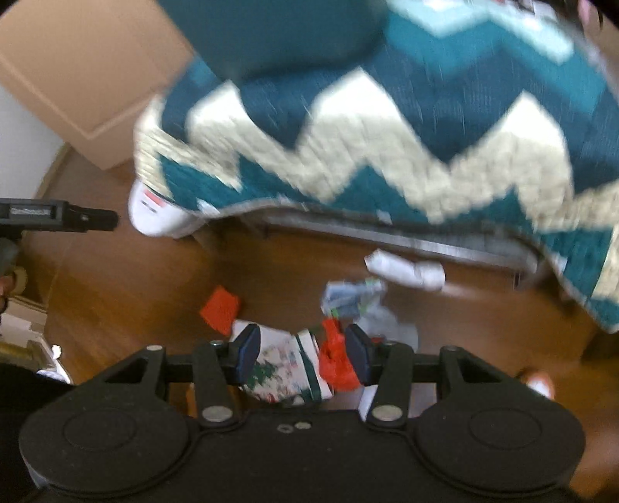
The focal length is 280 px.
- camera to the point at column 292, row 101 distance pls
[cm]
- 22.5cm
- camera to the point at column 376, row 357 distance pls
[cm]
- 9.3cm
- camera to the point at column 118, row 279 distance pls
[cm]
- 77.3cm
